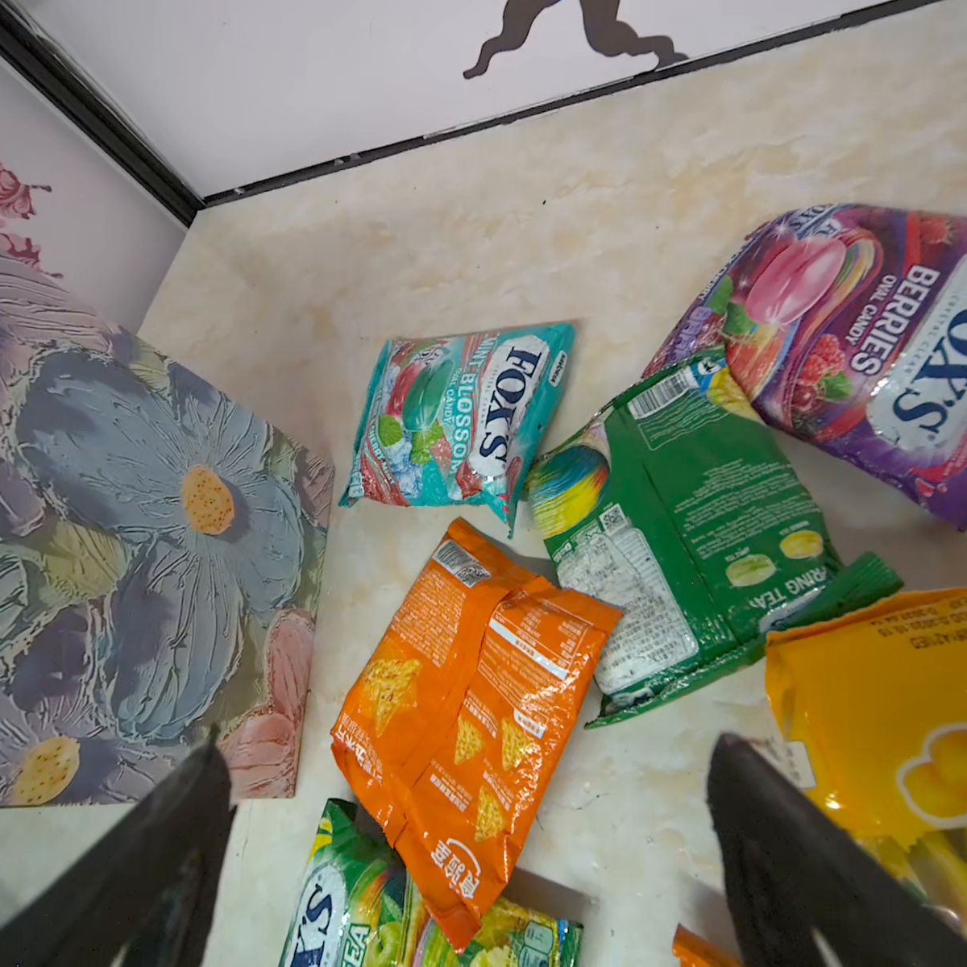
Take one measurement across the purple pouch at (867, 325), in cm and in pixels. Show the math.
True span ≈ 11.8 cm
Endpoints: (809, 443), (925, 212)
Apparent span = sqrt((925 - 809)^2 + (443 - 212)^2) = 258 px
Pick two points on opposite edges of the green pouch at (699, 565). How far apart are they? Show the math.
True span ≈ 14.1 cm
Endpoints: (616, 398), (749, 664)
Apparent span = sqrt((749 - 616)^2 + (664 - 398)^2) = 297 px
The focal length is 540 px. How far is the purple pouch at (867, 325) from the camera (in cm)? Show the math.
Depth = focal length * true span / apparent span = 540 * 11.8 / 258 = 24.7 cm
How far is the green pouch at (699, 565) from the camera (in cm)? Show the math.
Depth = focal length * true span / apparent span = 540 * 14.1 / 297 = 25.6 cm
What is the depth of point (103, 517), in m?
0.23
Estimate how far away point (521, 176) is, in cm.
45.7
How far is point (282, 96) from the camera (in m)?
0.59
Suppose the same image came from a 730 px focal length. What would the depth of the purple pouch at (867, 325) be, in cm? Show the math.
Depth = focal length * true span / apparent span = 730 * 11.8 / 258 = 33.4 cm
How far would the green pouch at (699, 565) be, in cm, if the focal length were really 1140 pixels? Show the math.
Depth = focal length * true span / apparent span = 1140 * 14.1 / 297 = 54.1 cm
